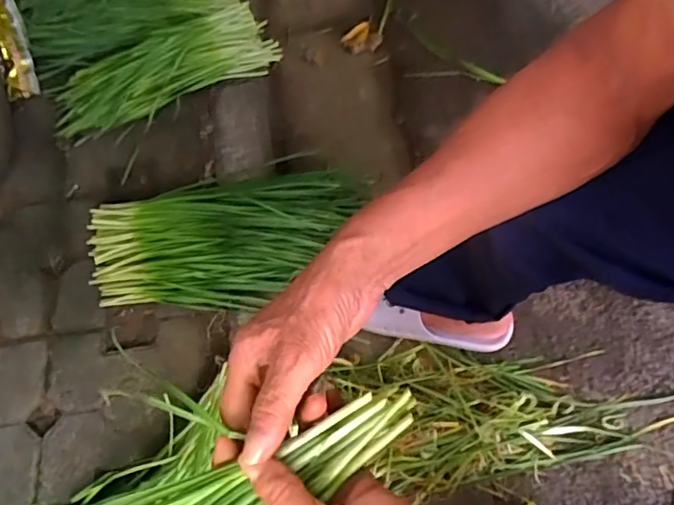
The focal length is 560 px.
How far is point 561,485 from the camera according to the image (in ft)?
2.545

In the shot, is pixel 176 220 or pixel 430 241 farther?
pixel 176 220

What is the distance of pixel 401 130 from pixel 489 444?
0.568 meters

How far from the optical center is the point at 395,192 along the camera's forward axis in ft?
1.223

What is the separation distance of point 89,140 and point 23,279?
0.865 ft

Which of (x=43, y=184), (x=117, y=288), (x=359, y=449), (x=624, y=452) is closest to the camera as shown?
(x=359, y=449)

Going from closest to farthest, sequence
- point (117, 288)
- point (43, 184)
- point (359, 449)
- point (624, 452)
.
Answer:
point (359, 449), point (624, 452), point (117, 288), point (43, 184)

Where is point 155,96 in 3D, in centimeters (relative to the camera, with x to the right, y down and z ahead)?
(-31.9, -27.3, 98.6)

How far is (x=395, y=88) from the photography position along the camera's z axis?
1.102 metres

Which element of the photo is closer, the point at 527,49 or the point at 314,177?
the point at 314,177

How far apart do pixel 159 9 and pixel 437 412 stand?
88.0cm

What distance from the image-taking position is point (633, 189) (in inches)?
17.32

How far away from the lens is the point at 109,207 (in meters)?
0.879

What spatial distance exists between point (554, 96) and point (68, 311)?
30.87 inches

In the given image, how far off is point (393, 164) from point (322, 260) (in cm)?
71.3

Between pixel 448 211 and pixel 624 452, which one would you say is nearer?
pixel 448 211

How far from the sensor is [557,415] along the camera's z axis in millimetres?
806

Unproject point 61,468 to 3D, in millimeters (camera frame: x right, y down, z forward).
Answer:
(-380, 298, 774)

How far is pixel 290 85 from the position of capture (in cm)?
113.1

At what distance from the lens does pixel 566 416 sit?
803 millimetres

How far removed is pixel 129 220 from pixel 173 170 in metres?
0.158

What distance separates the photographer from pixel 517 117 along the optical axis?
358 millimetres

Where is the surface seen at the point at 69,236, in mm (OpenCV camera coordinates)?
(-448, -27, 940)
